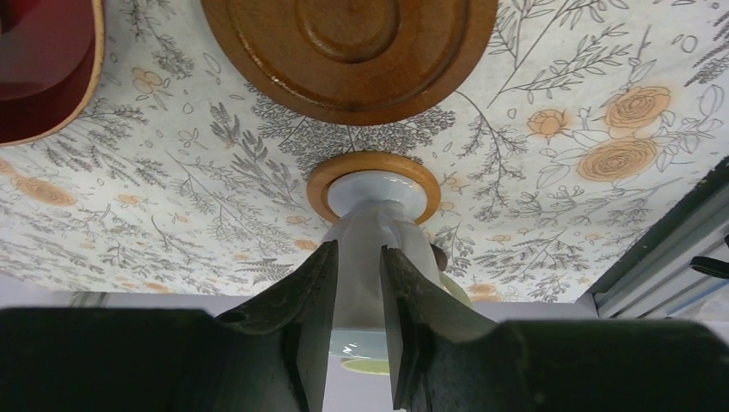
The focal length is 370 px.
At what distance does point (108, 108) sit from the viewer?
0.20 metres

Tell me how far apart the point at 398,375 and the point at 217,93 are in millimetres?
164

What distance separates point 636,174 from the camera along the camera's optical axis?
0.22 metres

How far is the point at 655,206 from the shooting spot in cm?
24.5

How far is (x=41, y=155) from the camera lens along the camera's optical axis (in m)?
0.25

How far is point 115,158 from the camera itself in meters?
0.24

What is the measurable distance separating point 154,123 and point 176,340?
0.22 m

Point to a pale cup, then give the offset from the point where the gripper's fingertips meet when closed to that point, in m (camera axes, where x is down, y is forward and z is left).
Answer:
(376,219), offset (-0.013, 0.059, -0.008)

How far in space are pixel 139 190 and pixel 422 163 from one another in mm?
210

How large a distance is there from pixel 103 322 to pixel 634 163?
0.25 m

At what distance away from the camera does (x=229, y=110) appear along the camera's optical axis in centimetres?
19.8

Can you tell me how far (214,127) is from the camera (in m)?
0.21

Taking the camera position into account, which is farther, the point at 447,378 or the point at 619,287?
the point at 619,287

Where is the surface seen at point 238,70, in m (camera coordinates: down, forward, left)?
(-0.066, 0.176, 0.061)

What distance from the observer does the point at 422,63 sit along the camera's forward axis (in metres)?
0.15

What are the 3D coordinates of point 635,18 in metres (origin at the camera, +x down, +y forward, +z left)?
(-0.074, 0.140, -0.104)

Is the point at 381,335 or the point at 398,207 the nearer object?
the point at 381,335

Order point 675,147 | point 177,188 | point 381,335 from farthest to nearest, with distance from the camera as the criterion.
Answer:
point 177,188, point 675,147, point 381,335
